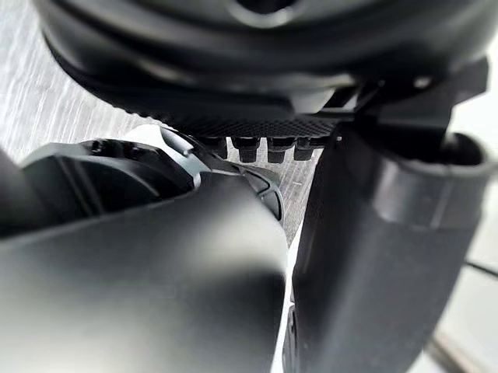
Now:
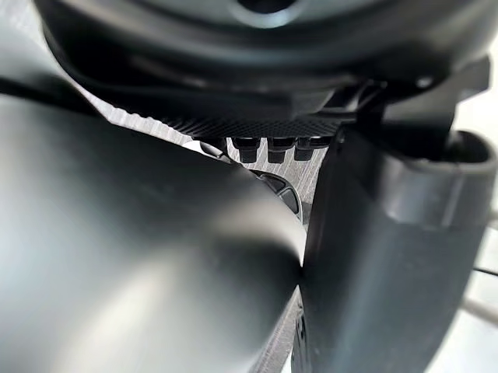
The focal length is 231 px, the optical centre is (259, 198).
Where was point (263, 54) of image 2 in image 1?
moved
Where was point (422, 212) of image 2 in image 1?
moved
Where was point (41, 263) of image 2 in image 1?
out of view
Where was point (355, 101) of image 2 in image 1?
on the gripper
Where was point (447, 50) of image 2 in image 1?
on the gripper
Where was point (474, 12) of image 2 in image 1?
on the gripper
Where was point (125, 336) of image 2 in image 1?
out of view
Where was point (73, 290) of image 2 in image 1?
out of view
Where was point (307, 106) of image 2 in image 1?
on the gripper
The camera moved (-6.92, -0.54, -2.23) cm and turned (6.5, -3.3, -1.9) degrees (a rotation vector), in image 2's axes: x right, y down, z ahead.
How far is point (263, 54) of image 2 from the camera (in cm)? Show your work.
Match in image 1: it moved, so can't triangulate
Estimated depth ≈ 4.6 cm
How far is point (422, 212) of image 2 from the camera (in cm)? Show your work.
Match in image 1: it moved, so can't triangulate
Estimated depth ≈ 4.5 cm
